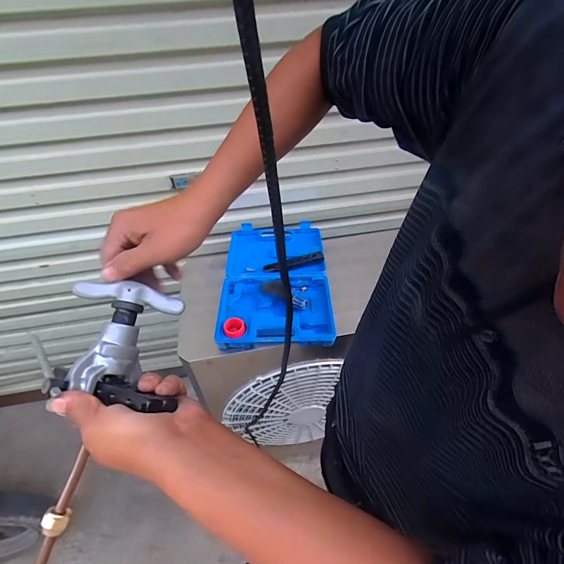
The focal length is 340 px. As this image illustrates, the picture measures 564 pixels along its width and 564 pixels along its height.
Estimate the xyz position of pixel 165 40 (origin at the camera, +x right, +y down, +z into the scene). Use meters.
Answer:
(-0.242, -0.503, 0.702)

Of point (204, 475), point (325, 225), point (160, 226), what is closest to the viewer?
point (204, 475)

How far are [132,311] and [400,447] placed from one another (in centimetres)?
31.5

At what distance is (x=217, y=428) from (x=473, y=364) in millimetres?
208

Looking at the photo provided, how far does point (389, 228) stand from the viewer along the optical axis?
4.069ft

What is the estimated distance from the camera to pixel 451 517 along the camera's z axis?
11.44 inches

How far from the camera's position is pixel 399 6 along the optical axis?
0.31 m

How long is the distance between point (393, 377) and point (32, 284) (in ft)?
4.50

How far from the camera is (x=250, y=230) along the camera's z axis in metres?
1.11

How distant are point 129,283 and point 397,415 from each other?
31.5 cm

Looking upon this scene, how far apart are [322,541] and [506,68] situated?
35.2 centimetres

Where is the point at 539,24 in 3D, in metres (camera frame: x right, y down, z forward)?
(0.154, -0.154, 0.202)

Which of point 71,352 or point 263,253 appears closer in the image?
point 263,253

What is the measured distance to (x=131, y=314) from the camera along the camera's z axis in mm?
346

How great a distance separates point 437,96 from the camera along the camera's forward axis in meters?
0.28

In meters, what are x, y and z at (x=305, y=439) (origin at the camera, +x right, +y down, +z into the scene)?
(0.085, 0.563, 1.206)

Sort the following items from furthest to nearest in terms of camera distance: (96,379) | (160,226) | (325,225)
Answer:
(325,225) > (160,226) > (96,379)

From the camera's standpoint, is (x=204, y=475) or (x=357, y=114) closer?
(x=204, y=475)

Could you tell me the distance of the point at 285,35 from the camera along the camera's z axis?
2.732 feet

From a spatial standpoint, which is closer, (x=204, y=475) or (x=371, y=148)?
(x=204, y=475)

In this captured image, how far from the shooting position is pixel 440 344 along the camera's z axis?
0.28m

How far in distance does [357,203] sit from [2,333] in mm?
1526

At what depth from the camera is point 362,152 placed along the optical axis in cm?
102.8
